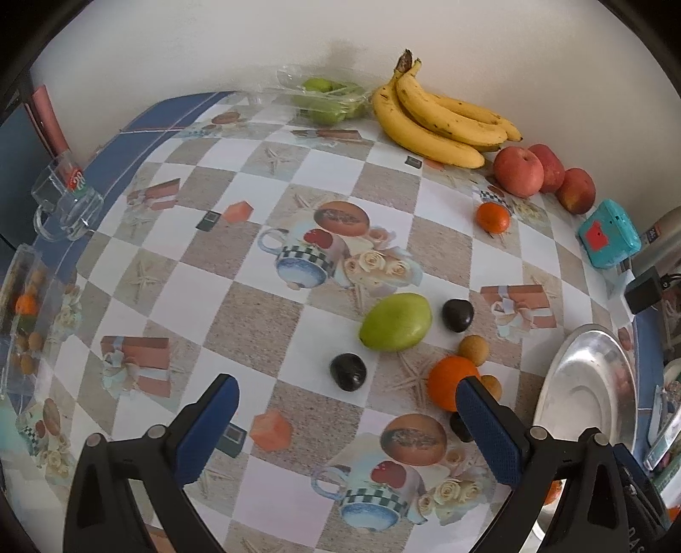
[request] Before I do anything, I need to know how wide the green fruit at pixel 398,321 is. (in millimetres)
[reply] 48 millimetres
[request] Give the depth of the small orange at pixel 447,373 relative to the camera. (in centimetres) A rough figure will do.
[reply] 16 centimetres
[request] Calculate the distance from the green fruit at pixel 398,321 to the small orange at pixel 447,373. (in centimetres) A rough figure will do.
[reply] 5 centimetres
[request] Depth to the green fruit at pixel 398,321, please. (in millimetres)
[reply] 170 millimetres
